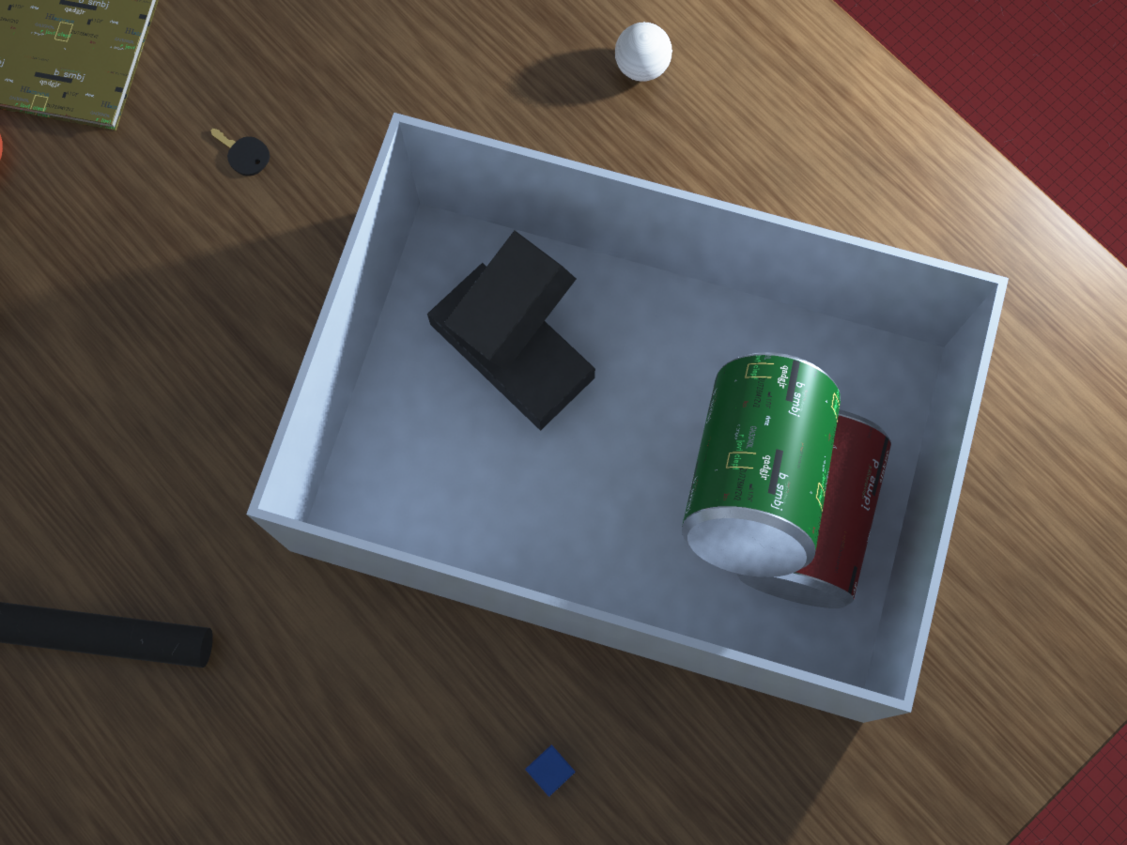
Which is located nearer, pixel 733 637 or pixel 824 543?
pixel 824 543

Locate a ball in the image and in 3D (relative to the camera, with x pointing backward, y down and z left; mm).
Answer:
(643, 52), at (-913, -254, -55)

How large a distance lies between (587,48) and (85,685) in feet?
1.810

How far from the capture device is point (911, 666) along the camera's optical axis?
72.2 cm

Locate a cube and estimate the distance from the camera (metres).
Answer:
(549,770), 0.802 metres

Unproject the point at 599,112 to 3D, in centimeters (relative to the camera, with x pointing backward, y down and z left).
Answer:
(-94.2, -22.0, -2.6)

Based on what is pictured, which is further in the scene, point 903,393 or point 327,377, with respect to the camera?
point 903,393

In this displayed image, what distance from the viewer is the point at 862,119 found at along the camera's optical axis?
940 mm

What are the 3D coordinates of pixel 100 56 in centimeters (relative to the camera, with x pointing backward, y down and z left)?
(-94.5, -26.0, 32.9)

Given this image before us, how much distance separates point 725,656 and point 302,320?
37.5 centimetres

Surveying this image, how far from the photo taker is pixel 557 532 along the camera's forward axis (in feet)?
2.820

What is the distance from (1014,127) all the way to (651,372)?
50.76 inches

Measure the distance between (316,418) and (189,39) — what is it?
0.331 meters

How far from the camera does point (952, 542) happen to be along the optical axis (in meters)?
0.860

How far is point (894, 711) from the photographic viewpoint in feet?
2.395

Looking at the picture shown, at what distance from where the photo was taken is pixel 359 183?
0.929m

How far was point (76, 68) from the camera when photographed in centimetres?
94.3

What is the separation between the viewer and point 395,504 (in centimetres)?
86.5

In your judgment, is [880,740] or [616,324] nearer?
[880,740]
